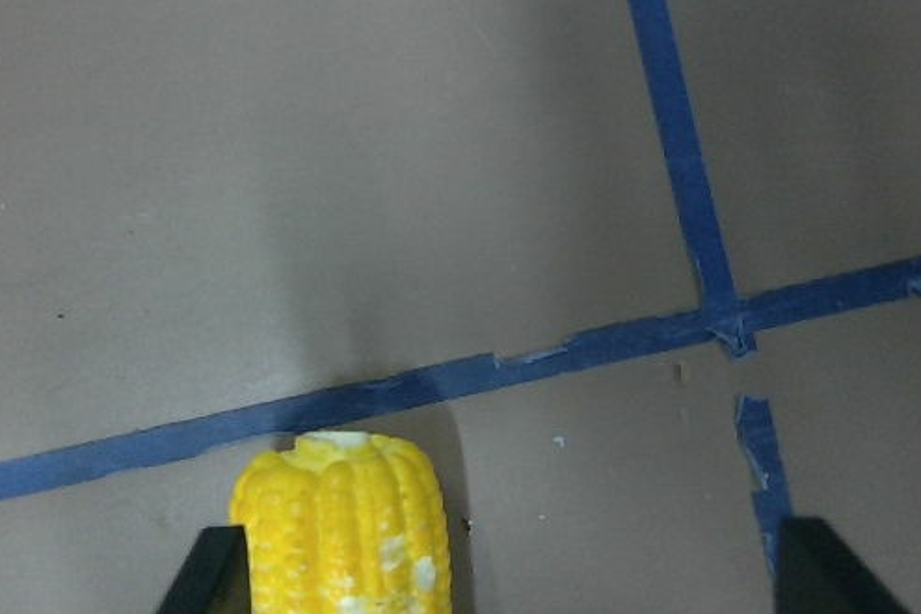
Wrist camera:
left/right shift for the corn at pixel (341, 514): left: 0.03 metres
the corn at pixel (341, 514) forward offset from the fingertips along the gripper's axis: 0.03 metres
